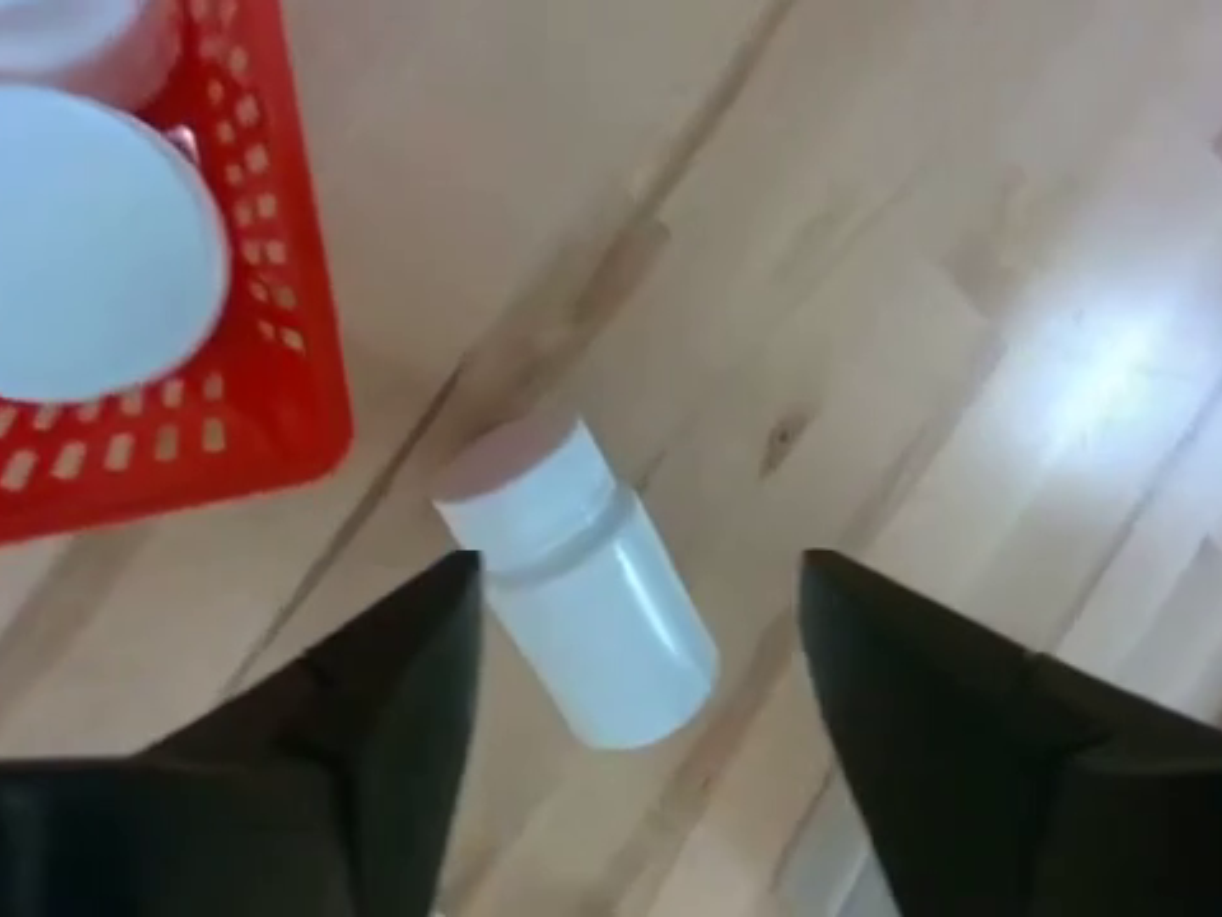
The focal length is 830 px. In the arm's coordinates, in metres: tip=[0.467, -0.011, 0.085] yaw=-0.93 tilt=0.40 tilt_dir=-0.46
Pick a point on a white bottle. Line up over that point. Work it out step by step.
White bottle: at (591, 602)
Spot straight below the gripper: (533, 498)
Error right in the image ≈ 0.012 m
Error up in the image ≈ -0.023 m
Image right, in the arm's axes = (cos(yaw), sin(yaw)) = (cos(-0.93), sin(-0.93)) = (0.598, -0.802)
Image up, in the arm's axes = (-sin(yaw), cos(yaw)) = (0.802, 0.598)
Move = error right × image right + error up × image up = 0.012 × (0.598, -0.802) + (-0.023) × (0.802, 0.598) = (-0.011, -0.023) m
New position = tip + move = (0.467, -0.011) + (-0.011, -0.023) = (0.456, -0.034) m
Length of the move = √((-0.011)² + (-0.023)²) = 0.025 m
Lined up before moving (within 0.02 m)? 0.025 ≥ 0.02, so no
